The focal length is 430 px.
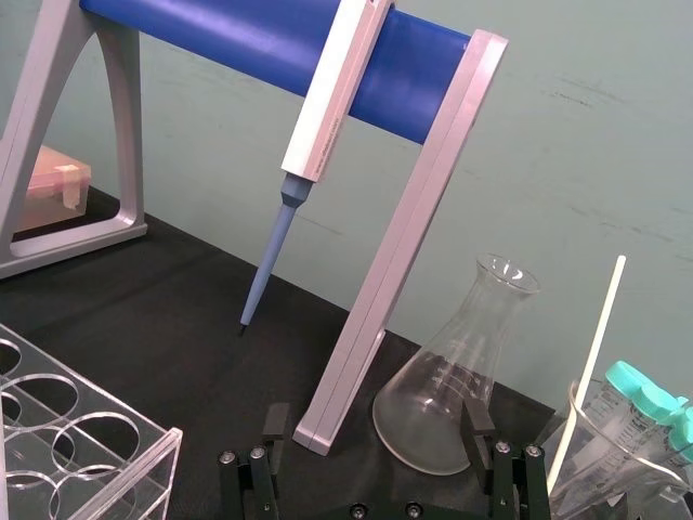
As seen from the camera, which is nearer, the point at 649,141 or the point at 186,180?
the point at 649,141

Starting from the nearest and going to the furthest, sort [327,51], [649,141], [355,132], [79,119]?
[327,51] → [649,141] → [355,132] → [79,119]

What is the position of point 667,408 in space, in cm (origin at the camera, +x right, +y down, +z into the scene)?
(19.1, 8.6, 25.4)

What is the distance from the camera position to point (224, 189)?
773 millimetres

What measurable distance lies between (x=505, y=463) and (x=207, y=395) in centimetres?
21.9

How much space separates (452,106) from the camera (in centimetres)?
24.2

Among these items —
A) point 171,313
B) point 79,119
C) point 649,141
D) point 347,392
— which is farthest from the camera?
point 79,119

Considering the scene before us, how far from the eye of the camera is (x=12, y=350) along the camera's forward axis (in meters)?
0.278

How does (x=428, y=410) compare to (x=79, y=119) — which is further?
(x=79, y=119)

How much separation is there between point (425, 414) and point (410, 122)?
18.6cm

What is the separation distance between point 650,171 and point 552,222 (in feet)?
0.420

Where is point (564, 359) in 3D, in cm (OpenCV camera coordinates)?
(32.6, 14.0, 64.5)

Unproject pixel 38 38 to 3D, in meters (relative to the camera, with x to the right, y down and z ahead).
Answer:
(-0.212, -0.156, 0.288)

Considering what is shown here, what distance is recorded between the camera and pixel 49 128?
0.873 metres

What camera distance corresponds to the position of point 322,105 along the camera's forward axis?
0.232 m

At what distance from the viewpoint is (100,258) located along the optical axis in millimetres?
394

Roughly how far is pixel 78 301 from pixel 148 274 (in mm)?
71

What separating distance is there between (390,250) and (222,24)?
0.592 feet

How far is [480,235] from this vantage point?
0.632 m

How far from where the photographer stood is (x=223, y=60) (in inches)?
10.82

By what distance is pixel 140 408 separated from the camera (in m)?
0.272

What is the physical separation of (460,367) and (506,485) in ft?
0.444

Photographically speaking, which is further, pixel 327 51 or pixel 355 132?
pixel 355 132
